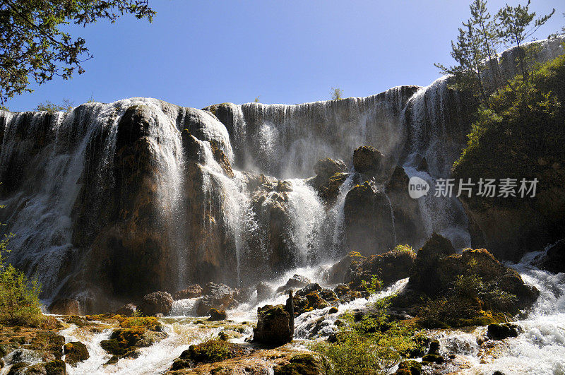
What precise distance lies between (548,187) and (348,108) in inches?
852

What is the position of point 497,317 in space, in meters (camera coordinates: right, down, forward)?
(6.53, 3.95, 10.69)

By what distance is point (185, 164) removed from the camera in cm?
2666

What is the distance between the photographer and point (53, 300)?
21.5 metres

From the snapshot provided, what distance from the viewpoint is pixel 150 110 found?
2639 cm

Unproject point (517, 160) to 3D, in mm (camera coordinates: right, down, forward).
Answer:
(12374, -1414, 18547)

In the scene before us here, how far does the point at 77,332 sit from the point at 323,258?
1723cm

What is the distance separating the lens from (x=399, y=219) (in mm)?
25422

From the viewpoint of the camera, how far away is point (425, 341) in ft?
30.8

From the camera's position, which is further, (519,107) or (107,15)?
(519,107)

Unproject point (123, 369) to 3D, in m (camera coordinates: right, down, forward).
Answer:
(-4.38, 5.01, 9.67)

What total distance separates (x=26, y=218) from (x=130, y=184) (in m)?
9.84

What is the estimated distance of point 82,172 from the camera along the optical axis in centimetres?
2762

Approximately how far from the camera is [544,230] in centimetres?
1711

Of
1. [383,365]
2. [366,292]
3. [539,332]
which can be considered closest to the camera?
[383,365]

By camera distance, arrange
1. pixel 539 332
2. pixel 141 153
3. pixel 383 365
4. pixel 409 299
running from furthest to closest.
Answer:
pixel 141 153 > pixel 409 299 > pixel 539 332 > pixel 383 365

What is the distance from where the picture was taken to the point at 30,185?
30.0 m

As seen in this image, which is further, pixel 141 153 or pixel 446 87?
pixel 446 87

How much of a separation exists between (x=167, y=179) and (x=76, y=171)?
945cm

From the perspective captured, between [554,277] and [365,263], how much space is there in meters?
8.13

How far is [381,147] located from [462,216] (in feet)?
35.9

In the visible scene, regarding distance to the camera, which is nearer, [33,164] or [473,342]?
[473,342]

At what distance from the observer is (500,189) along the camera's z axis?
18.9 meters
